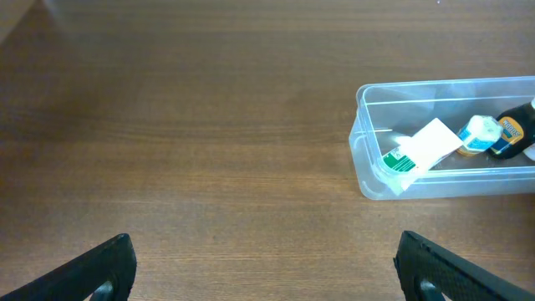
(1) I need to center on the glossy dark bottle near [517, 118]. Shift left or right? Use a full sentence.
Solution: With the gripper as reference, the glossy dark bottle near [517, 118] sits to the right.
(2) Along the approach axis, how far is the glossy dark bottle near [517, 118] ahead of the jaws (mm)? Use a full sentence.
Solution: The remaining forward travel before the fingers are even with the glossy dark bottle near [517, 118] is 269 millimetres.
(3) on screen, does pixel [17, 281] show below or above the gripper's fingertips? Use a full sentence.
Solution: Pixel [17, 281] appears below the gripper's fingertips in the picture.
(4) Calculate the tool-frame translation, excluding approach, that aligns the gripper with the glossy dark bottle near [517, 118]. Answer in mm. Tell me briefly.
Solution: You'd move 329 millimetres to the right and 45 millimetres down.
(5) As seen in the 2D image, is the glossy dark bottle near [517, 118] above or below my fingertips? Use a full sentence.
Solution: In the 2D image, the glossy dark bottle near [517, 118] is above the fingertips.
